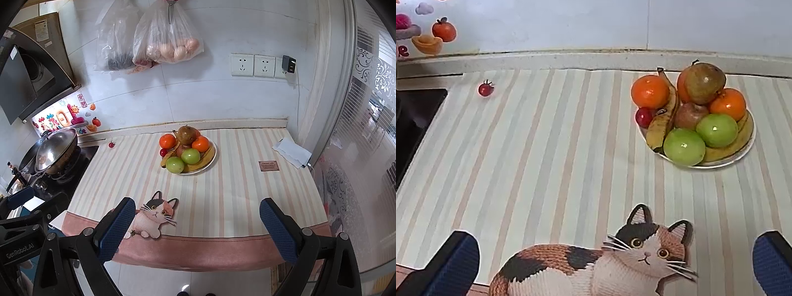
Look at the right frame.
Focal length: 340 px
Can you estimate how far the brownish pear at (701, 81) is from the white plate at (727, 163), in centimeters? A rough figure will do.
13 centimeters.
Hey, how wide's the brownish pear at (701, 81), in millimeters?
66 millimeters.
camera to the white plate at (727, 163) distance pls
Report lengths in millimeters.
512 millimeters.
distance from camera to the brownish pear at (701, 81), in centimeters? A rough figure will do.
50 centimeters.
